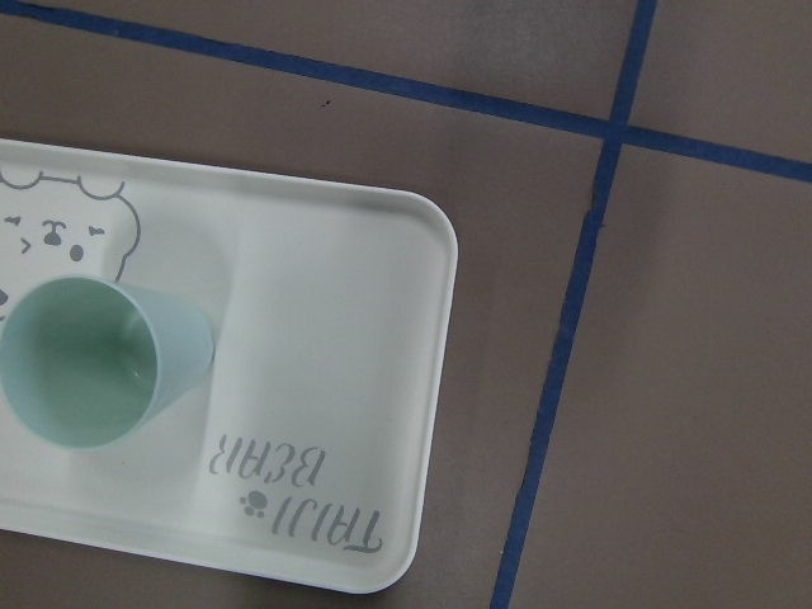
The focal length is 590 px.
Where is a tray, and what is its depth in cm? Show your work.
Location: (344, 381)
Edge pixels: (182, 561), (232, 170)
Size in pixels = sqrt((232 - 182)^2 + (561 - 170)^2) = 394 px
True size ≈ 22.3 cm
Depth = focal length * true size / size in pixels = 590 * 22.3 / 394 = 33.4 cm
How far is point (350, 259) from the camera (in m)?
0.328
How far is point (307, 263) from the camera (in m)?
0.329
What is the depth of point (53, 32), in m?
0.338
